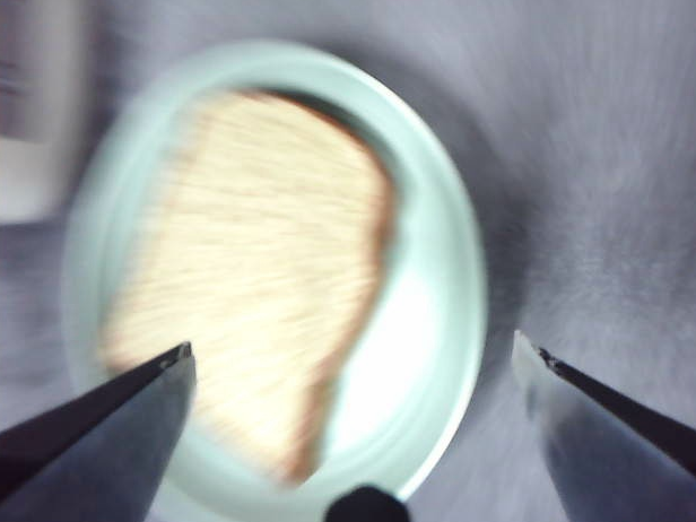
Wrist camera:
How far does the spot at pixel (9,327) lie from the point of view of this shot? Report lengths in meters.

about 0.312 m

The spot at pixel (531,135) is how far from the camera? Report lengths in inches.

about 7.0 in

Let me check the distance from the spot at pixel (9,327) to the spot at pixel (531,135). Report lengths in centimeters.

about 31.1 cm

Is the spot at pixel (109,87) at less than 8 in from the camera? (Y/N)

N

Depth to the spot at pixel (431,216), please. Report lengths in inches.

about 7.7 in

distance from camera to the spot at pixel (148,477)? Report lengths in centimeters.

about 10.8 cm

